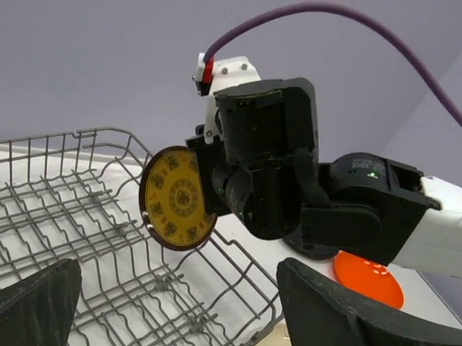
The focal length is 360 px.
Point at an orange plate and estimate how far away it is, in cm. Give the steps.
Position in the image: (370, 279)
Endpoints: (333, 263), (402, 292)
Size in the image = sqrt((402 - 333)^2 + (292 - 263)^2) = 75 px
True size ≈ 15.6 cm
Distance = focal length * true size / size in the image = 360 * 15.6 / 75 = 74.9 cm
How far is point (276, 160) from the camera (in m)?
0.263
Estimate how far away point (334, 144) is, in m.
0.898
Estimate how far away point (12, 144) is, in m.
0.667
